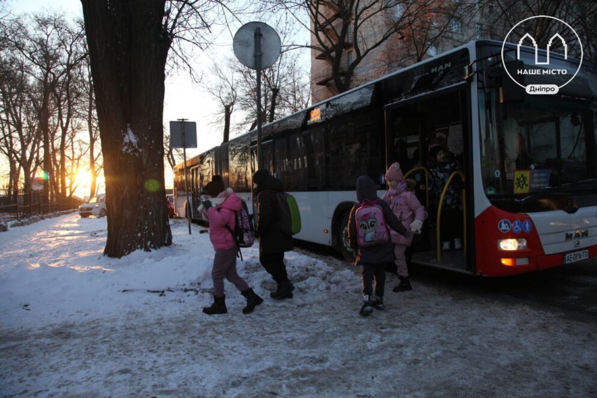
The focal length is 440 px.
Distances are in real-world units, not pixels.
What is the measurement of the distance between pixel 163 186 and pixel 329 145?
10.1 feet

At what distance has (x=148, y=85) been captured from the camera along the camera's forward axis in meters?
7.52

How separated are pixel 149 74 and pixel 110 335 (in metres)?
4.79

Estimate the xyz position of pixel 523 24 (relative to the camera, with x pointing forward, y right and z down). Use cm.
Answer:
(1366, 702, -545)

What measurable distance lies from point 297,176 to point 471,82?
479 centimetres

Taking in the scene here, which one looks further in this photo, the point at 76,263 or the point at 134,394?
the point at 76,263

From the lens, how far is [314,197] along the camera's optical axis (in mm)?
8750

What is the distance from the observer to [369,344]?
3973 millimetres

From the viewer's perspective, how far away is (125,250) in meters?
7.22

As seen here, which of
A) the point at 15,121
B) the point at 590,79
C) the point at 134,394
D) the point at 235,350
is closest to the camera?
the point at 134,394

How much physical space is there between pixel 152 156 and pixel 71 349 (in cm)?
417

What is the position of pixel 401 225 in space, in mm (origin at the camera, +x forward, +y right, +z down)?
(4793, 1133, 293)

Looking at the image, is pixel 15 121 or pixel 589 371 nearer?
pixel 589 371

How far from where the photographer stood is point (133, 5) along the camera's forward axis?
743 cm

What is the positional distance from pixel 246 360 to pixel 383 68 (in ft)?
75.4

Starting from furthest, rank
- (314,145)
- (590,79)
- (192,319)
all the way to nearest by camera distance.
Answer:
(314,145), (590,79), (192,319)

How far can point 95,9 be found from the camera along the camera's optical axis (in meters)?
7.28

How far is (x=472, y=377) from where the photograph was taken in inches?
129

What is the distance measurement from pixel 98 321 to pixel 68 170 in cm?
7482

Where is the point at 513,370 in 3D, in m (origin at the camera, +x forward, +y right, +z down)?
(3.39, 1.66, 1.33)

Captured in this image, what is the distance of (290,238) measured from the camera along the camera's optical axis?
17.8 ft

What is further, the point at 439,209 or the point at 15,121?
the point at 15,121

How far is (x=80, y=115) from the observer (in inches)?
1291
